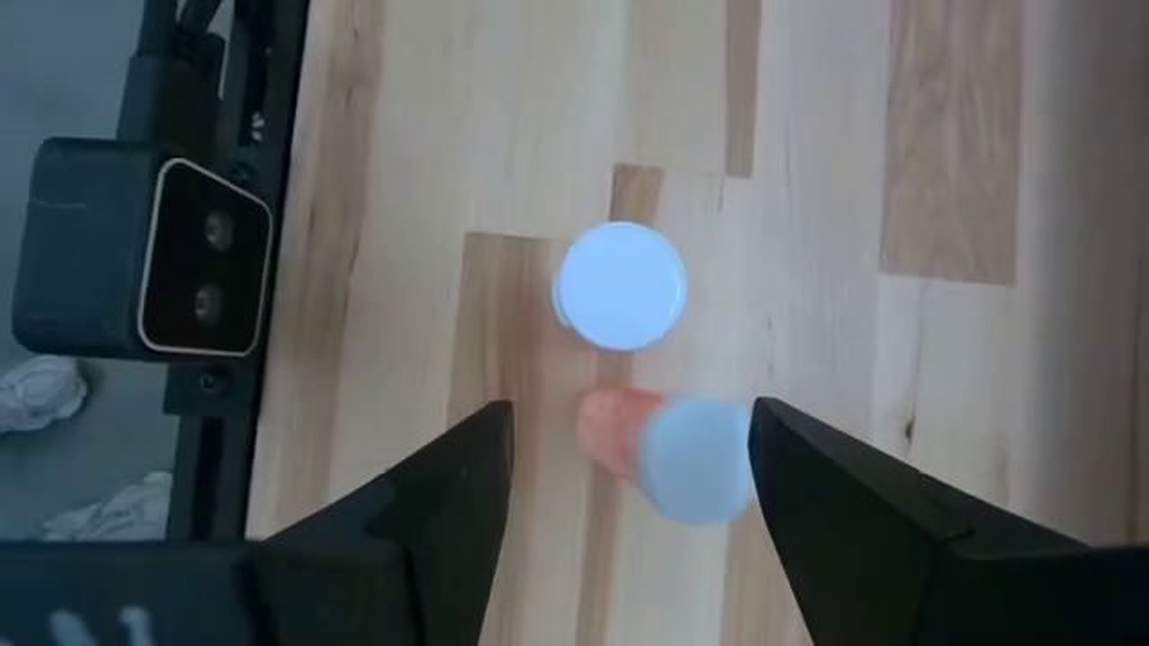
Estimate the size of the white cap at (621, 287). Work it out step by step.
Physical span: about 2.6 cm
Edge pixels: (593, 343), (651, 228)
Apparent span = sqrt((651 - 593)^2 + (343 - 228)^2) = 129 px
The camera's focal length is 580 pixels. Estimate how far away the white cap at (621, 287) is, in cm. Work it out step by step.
Distance from the camera = focal length * physical span / apparent span = 580 * 2.6 / 129 = 11.7 cm
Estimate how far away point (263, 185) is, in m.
0.17
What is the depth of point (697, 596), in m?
0.17
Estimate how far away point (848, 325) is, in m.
0.18
